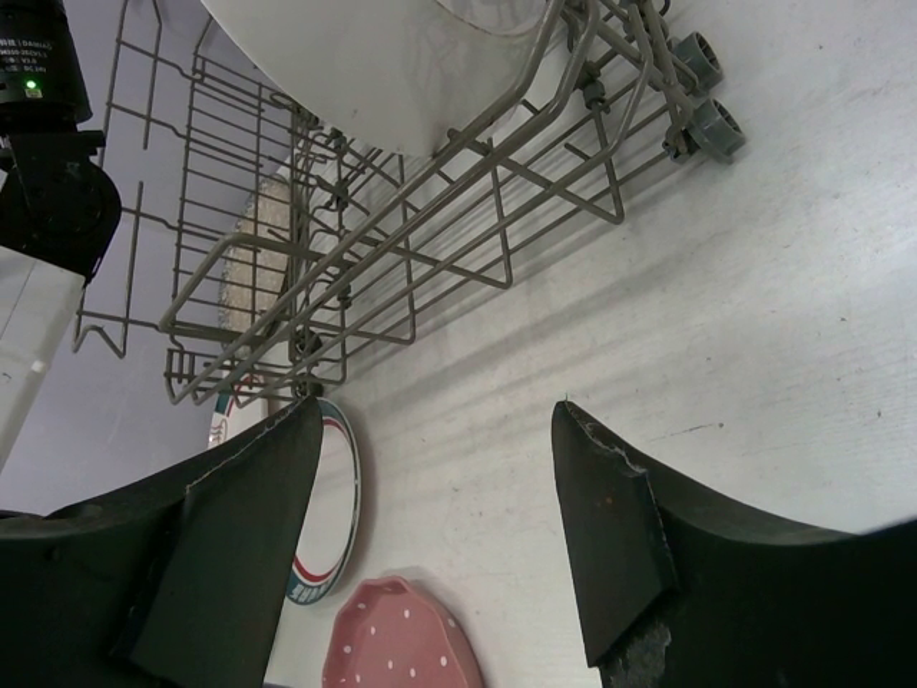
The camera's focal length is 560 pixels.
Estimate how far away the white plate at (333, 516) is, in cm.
50.9
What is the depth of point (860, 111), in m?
0.26
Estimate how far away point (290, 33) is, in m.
0.17
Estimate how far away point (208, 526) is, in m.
0.08
